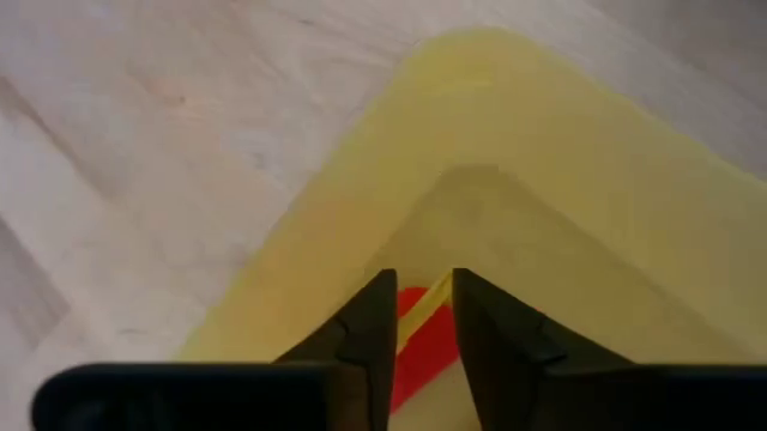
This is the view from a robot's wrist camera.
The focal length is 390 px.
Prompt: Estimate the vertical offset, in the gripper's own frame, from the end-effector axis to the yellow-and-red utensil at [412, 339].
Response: down: 0.029 meters

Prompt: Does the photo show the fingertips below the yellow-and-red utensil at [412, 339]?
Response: no

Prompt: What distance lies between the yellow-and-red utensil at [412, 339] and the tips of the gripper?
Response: about 0.032 meters

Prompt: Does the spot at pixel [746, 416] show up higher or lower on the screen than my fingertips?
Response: lower

